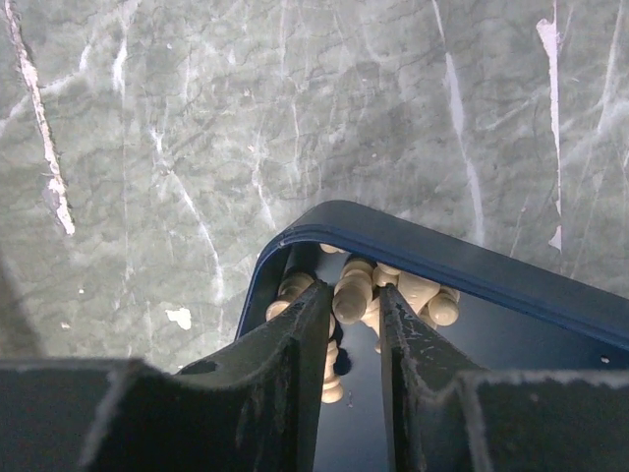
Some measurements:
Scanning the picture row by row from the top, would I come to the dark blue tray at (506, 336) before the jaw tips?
No
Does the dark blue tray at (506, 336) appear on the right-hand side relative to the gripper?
Yes
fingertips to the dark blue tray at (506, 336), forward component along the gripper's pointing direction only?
0.3 inches
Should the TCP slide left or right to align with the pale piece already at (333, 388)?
Left
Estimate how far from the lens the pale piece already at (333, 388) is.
7.6 inches
